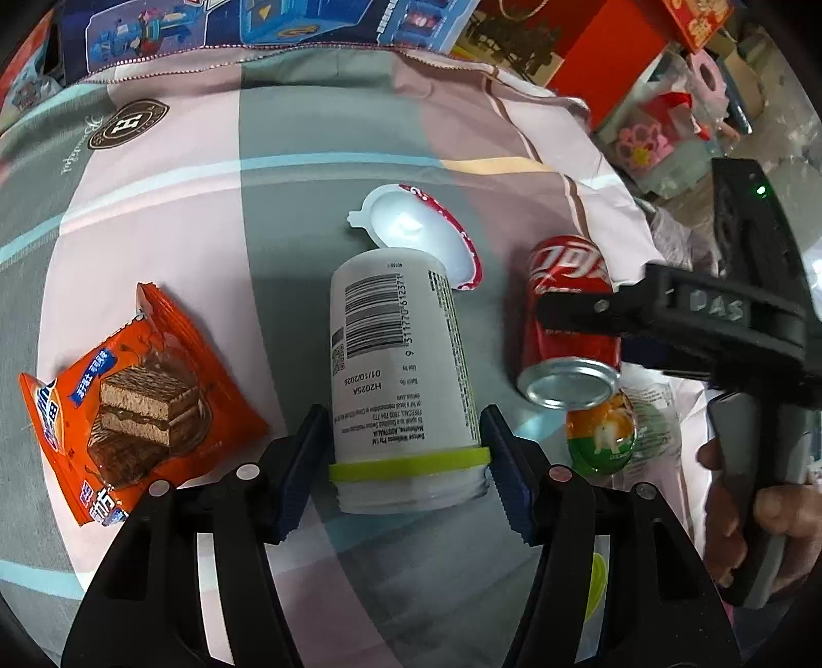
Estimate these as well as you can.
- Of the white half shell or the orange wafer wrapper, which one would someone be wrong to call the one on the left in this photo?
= the white half shell
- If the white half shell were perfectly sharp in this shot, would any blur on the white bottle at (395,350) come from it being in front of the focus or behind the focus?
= in front of the focus
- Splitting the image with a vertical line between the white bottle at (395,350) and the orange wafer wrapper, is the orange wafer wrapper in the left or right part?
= left
